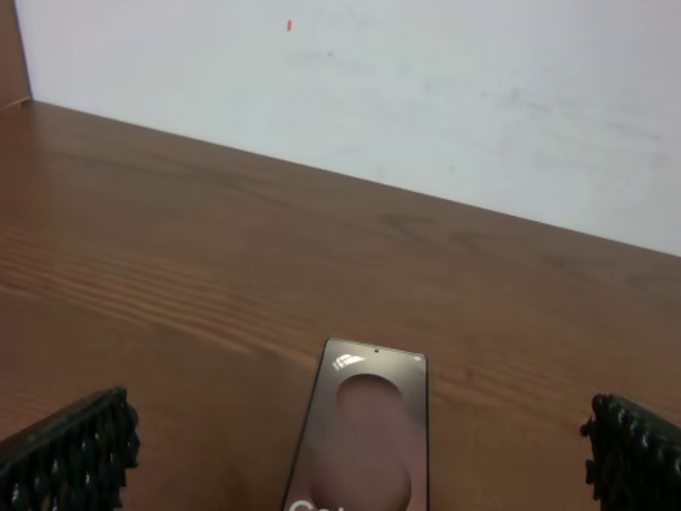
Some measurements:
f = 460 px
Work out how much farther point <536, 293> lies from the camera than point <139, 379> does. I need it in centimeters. 15.7
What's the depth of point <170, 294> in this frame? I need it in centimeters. 36.6
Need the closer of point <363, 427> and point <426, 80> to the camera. point <363, 427>
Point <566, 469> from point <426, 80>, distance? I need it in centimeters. 43.2
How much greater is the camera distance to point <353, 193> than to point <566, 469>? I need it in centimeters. 29.1
